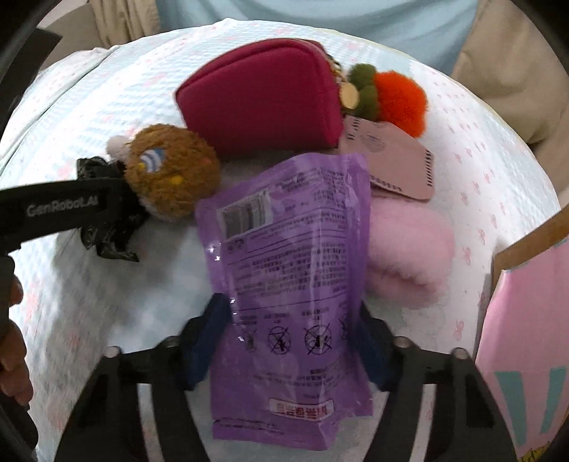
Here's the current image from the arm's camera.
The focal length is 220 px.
Input: How do the spot at (177, 72) and the spot at (224, 353) compare, which is closer to the camera?
Output: The spot at (224, 353)
Input: Compute the depth of the spot at (175, 189) in camera coordinates.
Output: 10.7 cm
Input: Depth of the spot at (148, 182) from the viewer?
Output: 10.0 cm
Input: how far the spot at (281, 301) from the spot at (148, 182)
Output: 9.4 cm
